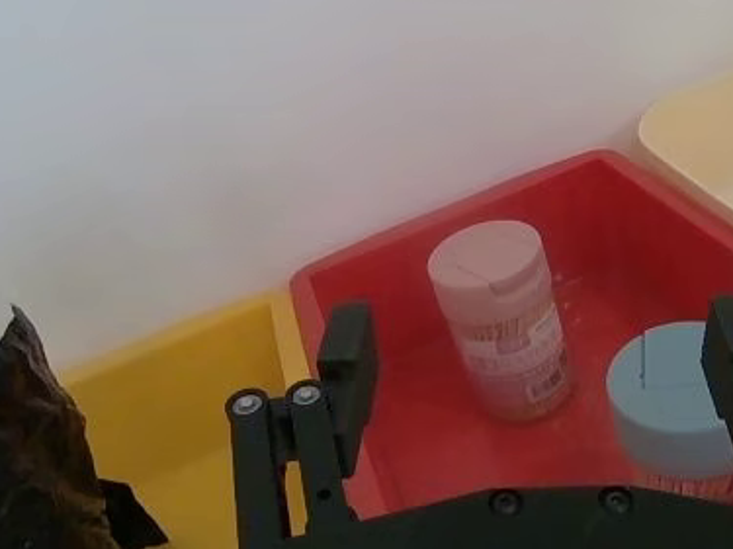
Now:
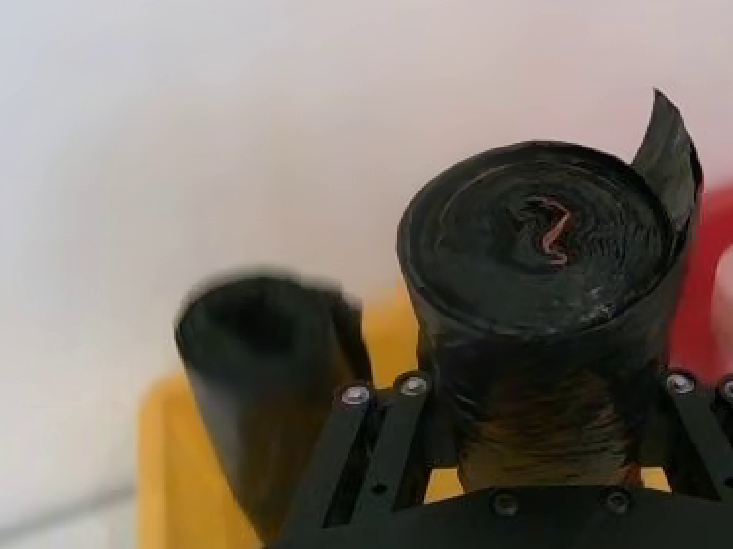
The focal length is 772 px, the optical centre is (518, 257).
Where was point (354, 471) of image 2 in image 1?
on the gripper
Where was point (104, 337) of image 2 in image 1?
out of view
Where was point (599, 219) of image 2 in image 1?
moved
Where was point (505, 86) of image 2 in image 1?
[185, 110]
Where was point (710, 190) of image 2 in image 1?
[470, 195]
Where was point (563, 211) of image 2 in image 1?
moved
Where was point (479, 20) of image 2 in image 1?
[136, 50]
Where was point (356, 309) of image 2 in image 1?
out of view
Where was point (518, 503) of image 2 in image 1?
on the gripper
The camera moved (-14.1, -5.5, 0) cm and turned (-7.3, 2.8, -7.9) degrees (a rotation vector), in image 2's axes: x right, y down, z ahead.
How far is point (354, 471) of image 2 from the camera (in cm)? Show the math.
Match in image 1: it moves with the camera, so can't triangulate
Depth ≈ 14.5 cm
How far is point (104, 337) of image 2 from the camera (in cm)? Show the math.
Match in image 1: out of view, so can't triangulate
Depth ≈ 29.9 cm
